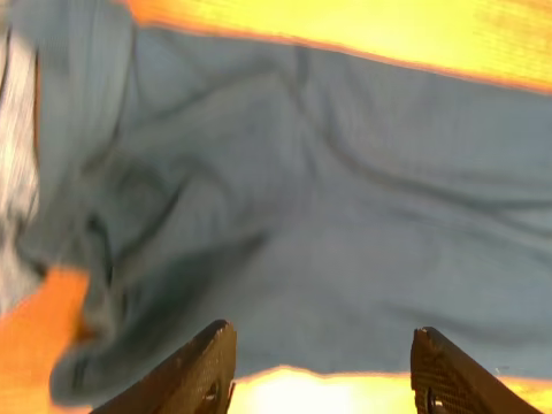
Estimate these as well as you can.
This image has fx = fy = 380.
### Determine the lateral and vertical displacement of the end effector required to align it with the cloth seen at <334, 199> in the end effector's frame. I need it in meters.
0.006 meters right; 0.062 meters down.

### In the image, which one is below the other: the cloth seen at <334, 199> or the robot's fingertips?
The robot's fingertips.

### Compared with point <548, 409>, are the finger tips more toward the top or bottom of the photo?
Top.

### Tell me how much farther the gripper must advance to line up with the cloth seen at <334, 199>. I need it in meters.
0.219 meters.

